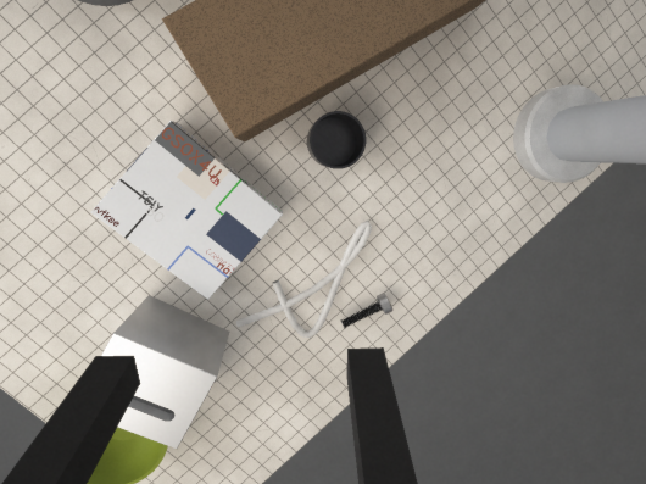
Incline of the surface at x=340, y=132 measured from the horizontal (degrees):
0
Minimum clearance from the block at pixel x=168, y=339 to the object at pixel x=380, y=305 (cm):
10
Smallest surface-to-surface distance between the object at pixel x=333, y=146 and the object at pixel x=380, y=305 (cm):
12
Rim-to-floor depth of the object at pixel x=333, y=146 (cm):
3
